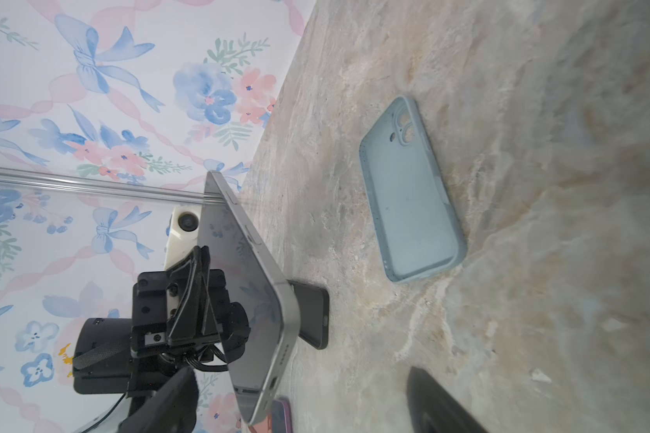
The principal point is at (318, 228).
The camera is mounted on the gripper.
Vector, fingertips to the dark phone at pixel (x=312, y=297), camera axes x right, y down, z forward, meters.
(0.015, 0.034, 0.277)
